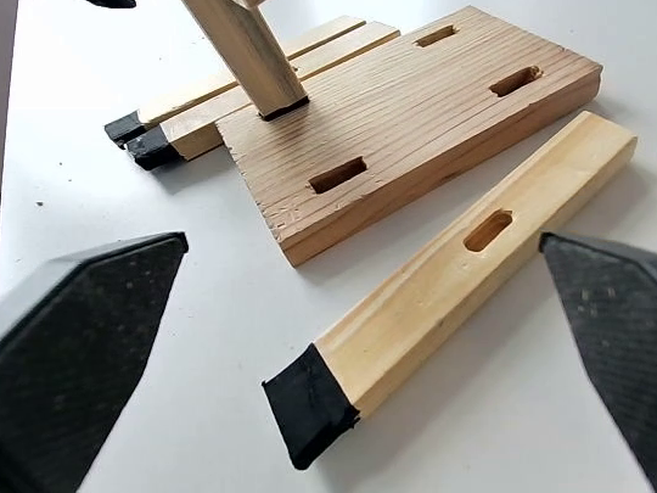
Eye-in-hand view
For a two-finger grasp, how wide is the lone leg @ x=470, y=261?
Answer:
1.4 inches.
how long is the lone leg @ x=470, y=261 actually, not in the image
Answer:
8.7 inches.
